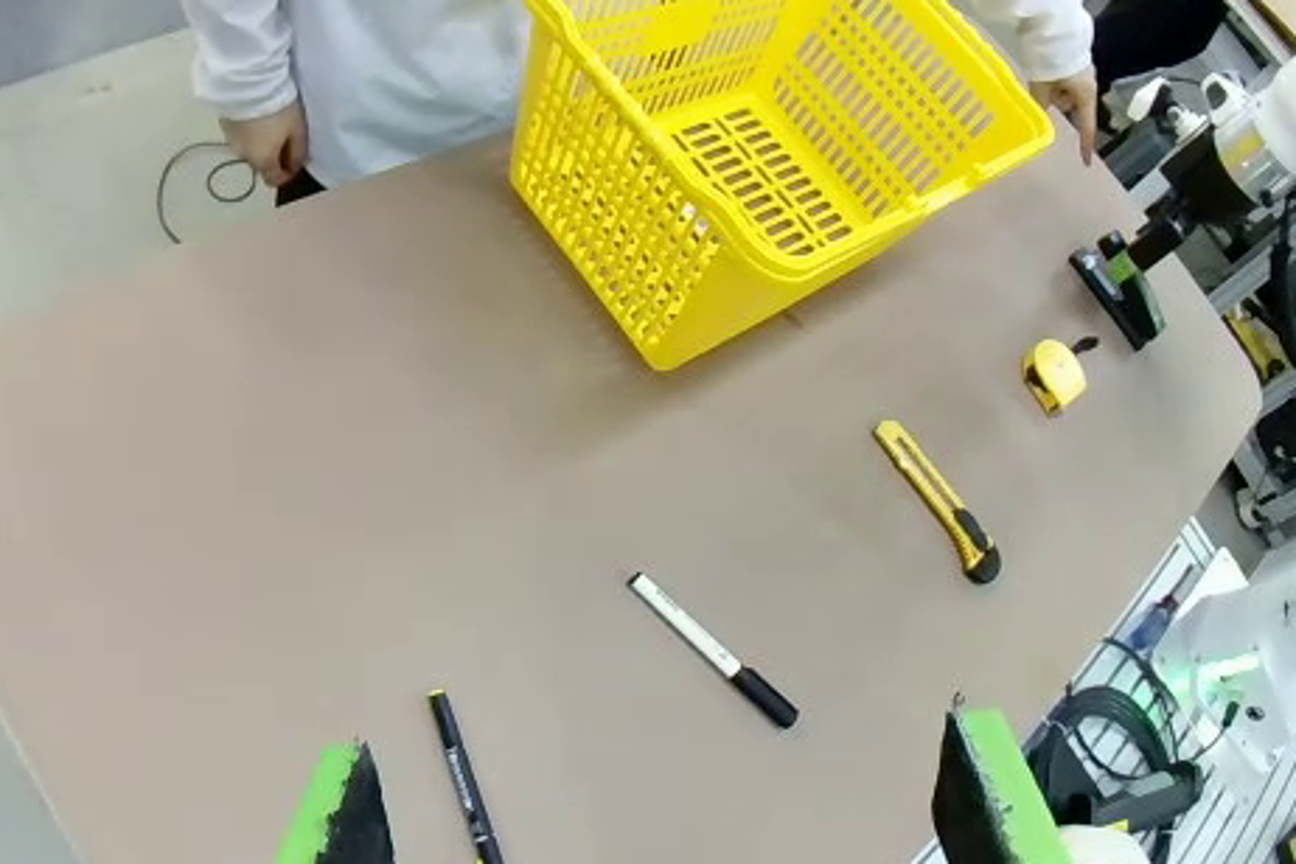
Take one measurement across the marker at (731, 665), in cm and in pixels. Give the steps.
Actual span ≈ 13.7 cm
Opposite edges: (632, 575), (792, 721)
Apparent span = √((792 - 632)² + (721 - 575)²) = 217 px
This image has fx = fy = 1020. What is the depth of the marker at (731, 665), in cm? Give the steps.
Distance = focal length × actual span / apparent span = 1020 × 13.7 / 217 = 64.4 cm
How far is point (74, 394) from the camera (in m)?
0.554
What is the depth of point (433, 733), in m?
0.543
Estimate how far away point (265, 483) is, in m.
0.572
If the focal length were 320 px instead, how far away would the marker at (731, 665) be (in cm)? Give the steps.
Distance = focal length × actual span / apparent span = 320 × 13.7 / 217 = 20.2 cm
